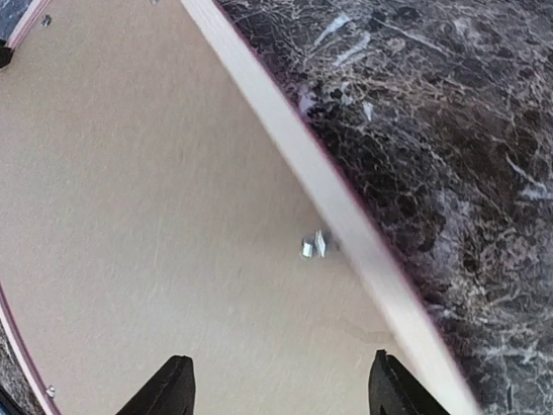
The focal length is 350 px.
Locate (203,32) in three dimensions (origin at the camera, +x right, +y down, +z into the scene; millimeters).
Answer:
(-41, -97, 173)

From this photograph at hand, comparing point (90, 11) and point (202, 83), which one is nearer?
point (202, 83)

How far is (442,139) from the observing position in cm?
14.3

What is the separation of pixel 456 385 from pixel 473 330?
2.8 cm

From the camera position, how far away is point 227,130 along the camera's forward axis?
0.17 m

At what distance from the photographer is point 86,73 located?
0.684 ft

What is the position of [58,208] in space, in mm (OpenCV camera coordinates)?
(-162, 1, 222)

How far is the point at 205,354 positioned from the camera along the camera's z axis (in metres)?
0.18

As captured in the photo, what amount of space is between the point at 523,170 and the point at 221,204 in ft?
0.48

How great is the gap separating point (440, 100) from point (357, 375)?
13.6 centimetres

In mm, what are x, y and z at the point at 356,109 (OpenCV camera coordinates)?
(38, -46, 156)

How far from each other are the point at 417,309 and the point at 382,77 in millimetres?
108

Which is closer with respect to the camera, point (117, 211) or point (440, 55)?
point (440, 55)

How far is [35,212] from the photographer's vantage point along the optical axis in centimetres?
23.4

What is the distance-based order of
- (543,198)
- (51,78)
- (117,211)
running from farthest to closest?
(51,78), (117,211), (543,198)

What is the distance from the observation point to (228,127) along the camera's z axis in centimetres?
17.1

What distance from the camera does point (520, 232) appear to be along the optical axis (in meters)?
0.13

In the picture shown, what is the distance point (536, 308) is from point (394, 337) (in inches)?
2.86

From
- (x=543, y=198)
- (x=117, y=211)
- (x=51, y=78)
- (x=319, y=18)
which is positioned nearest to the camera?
(x=543, y=198)

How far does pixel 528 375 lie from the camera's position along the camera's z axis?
5.09 inches

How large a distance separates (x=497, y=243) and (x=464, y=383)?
72mm

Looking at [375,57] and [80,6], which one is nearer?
[375,57]

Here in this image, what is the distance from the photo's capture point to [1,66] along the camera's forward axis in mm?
246
